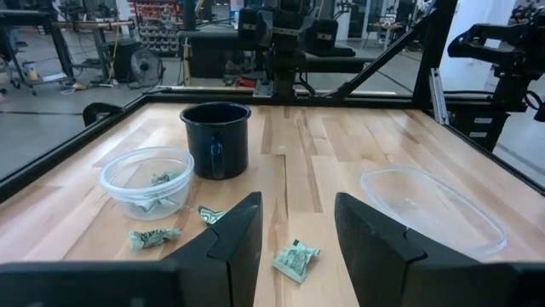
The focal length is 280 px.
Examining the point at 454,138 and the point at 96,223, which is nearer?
the point at 96,223

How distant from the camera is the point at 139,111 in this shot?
658 mm

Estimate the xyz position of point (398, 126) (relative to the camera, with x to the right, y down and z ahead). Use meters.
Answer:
(0.277, -0.066, 0.618)

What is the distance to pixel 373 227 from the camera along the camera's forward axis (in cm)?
7.5

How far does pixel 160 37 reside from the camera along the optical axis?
3.49 meters

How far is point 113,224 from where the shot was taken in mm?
331

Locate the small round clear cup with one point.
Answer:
(146, 178)

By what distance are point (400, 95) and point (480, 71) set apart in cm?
229.5

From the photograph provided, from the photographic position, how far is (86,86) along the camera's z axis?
3.23 meters

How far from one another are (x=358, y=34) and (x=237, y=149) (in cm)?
395.2

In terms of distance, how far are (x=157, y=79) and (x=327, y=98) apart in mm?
3235

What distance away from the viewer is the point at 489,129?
775 millimetres

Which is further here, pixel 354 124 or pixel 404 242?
pixel 354 124

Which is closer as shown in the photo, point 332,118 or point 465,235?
point 465,235

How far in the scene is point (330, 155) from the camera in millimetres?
496

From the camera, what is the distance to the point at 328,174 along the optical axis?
44.2 cm

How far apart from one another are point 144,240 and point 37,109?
3.24 meters

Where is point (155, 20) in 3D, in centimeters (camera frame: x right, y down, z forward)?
(-148.4, -167.7, 339.9)
